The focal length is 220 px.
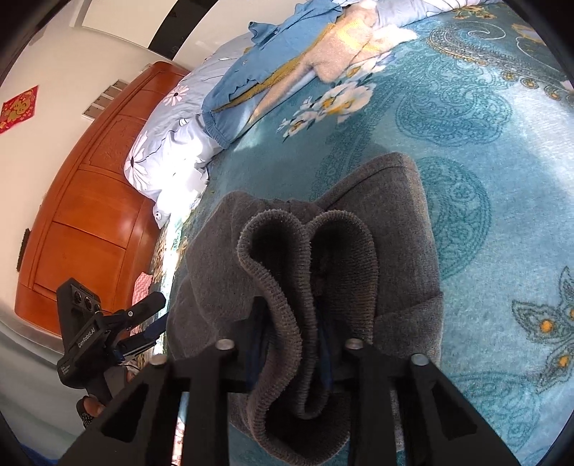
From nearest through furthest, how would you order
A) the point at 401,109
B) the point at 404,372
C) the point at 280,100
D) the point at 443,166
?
1. the point at 404,372
2. the point at 443,166
3. the point at 401,109
4. the point at 280,100

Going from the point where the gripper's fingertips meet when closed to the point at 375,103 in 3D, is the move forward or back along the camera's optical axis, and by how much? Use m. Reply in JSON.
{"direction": "forward", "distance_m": 0.067}

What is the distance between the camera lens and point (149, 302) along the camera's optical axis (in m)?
0.181

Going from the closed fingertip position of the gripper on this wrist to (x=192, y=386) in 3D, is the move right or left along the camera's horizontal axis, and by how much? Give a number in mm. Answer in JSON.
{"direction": "left", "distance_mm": 31}

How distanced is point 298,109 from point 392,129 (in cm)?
21.9

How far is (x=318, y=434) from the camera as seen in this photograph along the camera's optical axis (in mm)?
84

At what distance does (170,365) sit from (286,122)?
0.385 metres

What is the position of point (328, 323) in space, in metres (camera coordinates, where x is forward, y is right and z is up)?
(0.090, 0.018, -0.033)

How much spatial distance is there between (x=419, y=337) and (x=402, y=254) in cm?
4.1

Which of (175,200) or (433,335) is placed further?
(175,200)

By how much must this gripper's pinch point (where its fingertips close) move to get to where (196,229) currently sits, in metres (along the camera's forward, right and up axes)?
(0.342, -0.205, 0.076)

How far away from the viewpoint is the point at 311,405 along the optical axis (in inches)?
3.49

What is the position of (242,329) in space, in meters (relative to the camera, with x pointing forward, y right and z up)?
(0.087, -0.019, -0.035)

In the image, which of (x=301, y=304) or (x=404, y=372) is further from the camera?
(x=301, y=304)

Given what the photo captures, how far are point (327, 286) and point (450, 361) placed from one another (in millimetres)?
86

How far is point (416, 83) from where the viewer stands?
15.6 centimetres

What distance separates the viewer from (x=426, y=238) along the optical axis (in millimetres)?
93

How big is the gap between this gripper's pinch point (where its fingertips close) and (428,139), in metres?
0.171

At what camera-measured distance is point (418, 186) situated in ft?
0.337

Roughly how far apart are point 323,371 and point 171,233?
704 millimetres

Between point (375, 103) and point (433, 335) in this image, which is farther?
point (375, 103)

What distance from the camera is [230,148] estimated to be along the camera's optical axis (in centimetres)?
50.2

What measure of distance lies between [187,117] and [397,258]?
0.724 metres

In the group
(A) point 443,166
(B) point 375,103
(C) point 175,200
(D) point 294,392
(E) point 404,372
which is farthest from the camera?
(C) point 175,200

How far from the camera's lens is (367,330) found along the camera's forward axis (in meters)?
0.095

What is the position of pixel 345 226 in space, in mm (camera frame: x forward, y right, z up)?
(107, 30, 11)

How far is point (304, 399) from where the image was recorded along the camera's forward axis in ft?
0.281
